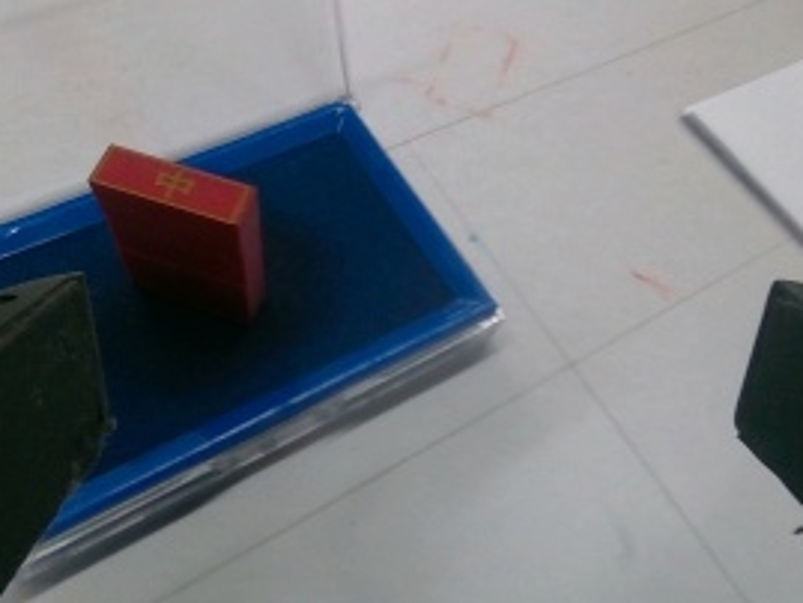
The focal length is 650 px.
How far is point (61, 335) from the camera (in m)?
0.08
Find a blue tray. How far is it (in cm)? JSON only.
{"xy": [377, 297], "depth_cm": 17.4}
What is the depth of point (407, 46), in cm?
23.6
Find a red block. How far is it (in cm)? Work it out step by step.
Position in the image: (180, 213)
Edge pixels: (102, 211), (260, 258)
Span in pixels = √((260 − 102)² + (258 − 211)²) = 165 px
Physical span ≈ 3.5 cm
Depth = focal length × physical span / span in pixels = 650 × 3.5 / 165 = 13.8 cm
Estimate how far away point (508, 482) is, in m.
0.17
